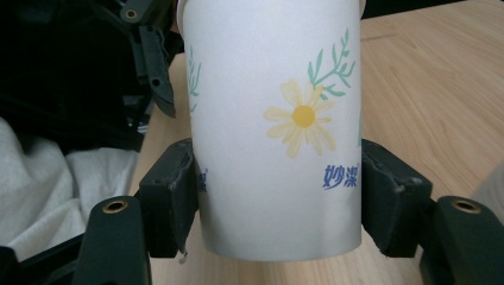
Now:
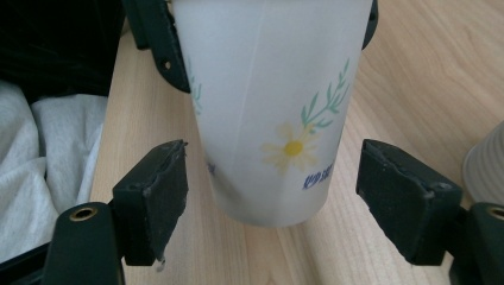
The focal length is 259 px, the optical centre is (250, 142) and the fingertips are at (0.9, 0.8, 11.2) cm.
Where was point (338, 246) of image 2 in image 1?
out of view
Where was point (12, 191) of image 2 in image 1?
[57, 223]
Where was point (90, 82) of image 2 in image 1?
[111, 137]
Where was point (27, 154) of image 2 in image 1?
[65, 196]
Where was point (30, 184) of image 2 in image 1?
[71, 217]
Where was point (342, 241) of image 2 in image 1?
out of view
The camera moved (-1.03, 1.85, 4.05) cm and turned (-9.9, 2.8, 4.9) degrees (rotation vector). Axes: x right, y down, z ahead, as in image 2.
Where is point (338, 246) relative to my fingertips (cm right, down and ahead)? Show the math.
Same point in image 1: out of view, so can't triangulate
Depth by eye ≈ 15.8 cm
Right of the camera = (x − centre x) × depth ÷ focal length = (338 − 250) × 15.8 ÷ 259 = 5.4 cm
Down from the camera = (y − centre y) × depth ÷ focal length = (246 − 142) × 15.8 ÷ 259 = 6.3 cm
Offset = (right, down, depth) − fingertips = (5.4, 6.3, 15.8) − (0.9, 0.8, 11.2) = (4.5, 5.5, 4.6) cm
Between the fingers? no
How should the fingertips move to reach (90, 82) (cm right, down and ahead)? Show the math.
Same point in image 1: (111, 137)
Lens distortion: small
Without the rotation = (111, 137) rotated by (9.9, -2.8, -4.9) degrees = (90, 104)
Parallax in y = 104 − 82 = 22 px
Pixels from centre = 104 − 142 = -38 px
Depth = (focal length × move down − pixels from centre × move ahead) ÷ parallax = (259 × 1.85 − (-38) × 4.05) ÷ 22 = (479.15 − (-153.9)) ÷ 22 = 633.05 ÷ 22 = 28.8 cm
Right of the camera ≈ -17.9 cm
Down from the camera ≈ -6.8 cm
Offset = (right, down, depth) − fingertips = (-17.9, -6.8, 28.8) − (0.9, 0.8, 11.2) = (-18.8, -7.6, 17.6) cm
Between the fingers? no
